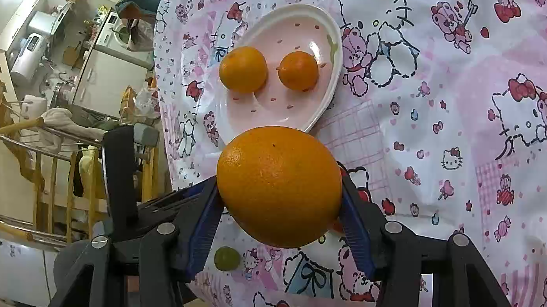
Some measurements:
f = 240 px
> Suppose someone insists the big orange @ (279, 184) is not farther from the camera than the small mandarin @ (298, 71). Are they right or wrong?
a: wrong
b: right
b
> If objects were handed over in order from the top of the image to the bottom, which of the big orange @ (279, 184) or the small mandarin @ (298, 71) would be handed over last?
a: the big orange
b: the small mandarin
a
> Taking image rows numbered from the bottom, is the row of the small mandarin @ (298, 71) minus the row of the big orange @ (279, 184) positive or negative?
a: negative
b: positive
b
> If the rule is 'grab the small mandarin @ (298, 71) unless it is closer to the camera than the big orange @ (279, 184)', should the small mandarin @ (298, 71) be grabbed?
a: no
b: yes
b
